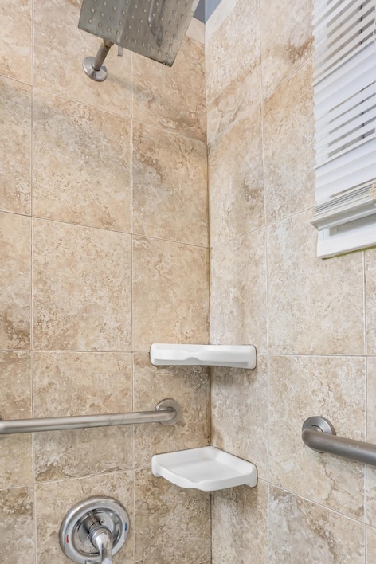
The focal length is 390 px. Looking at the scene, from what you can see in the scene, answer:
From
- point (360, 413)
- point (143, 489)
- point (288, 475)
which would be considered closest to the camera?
point (360, 413)

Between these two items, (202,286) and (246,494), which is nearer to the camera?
(246,494)

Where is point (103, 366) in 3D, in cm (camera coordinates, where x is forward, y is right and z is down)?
(103, -23, 23)

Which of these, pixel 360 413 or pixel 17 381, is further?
pixel 17 381

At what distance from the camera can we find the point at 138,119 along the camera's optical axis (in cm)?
118

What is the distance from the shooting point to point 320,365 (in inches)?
32.6

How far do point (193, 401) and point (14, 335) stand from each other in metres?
0.56

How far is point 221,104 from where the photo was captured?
1.25 m

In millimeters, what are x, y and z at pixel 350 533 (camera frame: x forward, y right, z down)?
(733, 316, 491)

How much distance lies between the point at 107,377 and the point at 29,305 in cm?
28

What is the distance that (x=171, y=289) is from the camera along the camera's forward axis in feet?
3.85

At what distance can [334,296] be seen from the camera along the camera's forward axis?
0.81m

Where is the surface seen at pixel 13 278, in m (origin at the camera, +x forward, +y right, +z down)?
(0.94, -0.43, -0.01)

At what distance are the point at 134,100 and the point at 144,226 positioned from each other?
0.38m

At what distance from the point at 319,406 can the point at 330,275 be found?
0.28 metres

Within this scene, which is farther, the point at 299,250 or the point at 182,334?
the point at 182,334

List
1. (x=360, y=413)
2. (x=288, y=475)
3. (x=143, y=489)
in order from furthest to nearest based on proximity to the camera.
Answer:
1. (x=143, y=489)
2. (x=288, y=475)
3. (x=360, y=413)

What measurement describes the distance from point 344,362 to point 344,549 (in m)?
0.37

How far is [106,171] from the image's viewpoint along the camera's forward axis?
1.10 metres

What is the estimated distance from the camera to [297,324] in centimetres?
89

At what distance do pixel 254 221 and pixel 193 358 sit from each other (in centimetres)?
40

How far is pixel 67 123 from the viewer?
41.8 inches

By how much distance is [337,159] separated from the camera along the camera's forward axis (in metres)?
0.81
